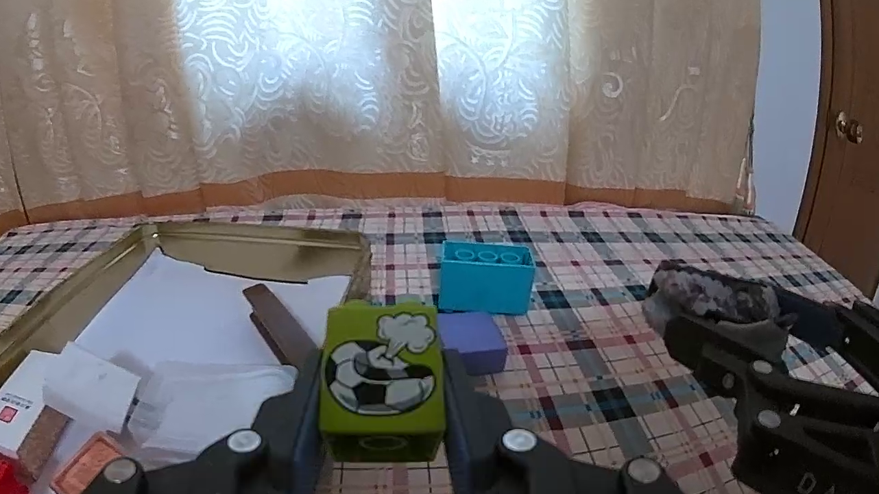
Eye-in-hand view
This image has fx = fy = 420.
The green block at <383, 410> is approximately 3.1 cm in width.
